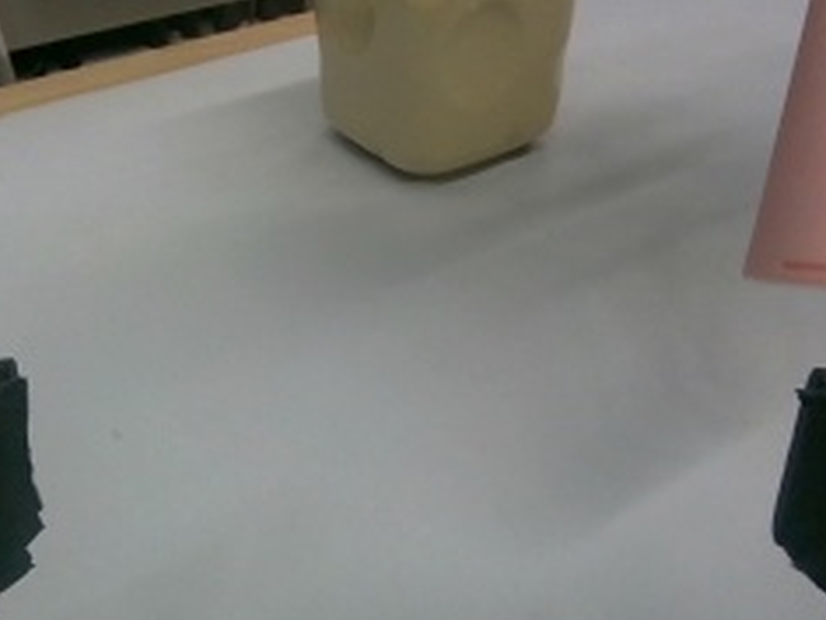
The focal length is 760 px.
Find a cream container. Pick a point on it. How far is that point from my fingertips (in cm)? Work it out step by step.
Where the fingertips would meet: pixel (397, 415), depth ≈ 11.4 cm
Cream container: pixel (449, 50), depth ≈ 27.0 cm
Ahead = object depth − fingertip depth = 27.0 − 11.4 = 15.6 cm
Right of the fingertips ≈ 3.2 cm
Down from the fingertips ≈ -12.0 cm
Straight-line distance = √(ahead² + right² + down²) = √(15.6² + 3.2² + (-12.0)²) = 19.9 cm
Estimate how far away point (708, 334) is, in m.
0.233
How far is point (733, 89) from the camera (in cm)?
36.8
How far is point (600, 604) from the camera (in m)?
0.168
